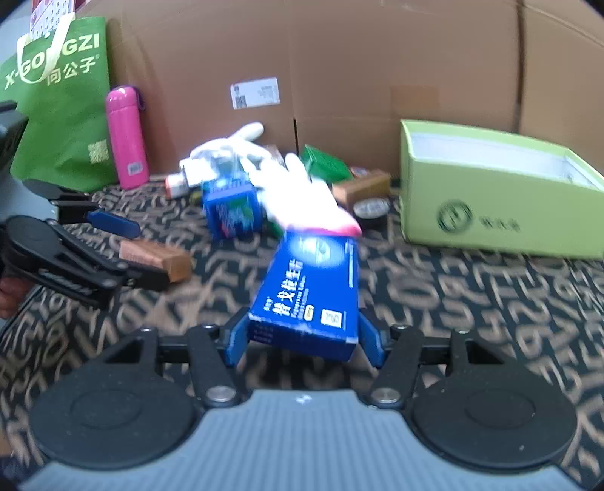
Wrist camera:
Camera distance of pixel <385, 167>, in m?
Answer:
Somewhere near 0.389 m.
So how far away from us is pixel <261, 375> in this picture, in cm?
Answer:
15.8 cm, roughly.
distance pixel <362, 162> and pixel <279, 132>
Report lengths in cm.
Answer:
Around 13.4 cm, point to point.
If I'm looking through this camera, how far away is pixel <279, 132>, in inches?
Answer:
15.8 in or so.
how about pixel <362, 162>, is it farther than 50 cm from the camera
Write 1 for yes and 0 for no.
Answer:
0
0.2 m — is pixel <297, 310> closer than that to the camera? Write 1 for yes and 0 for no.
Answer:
1
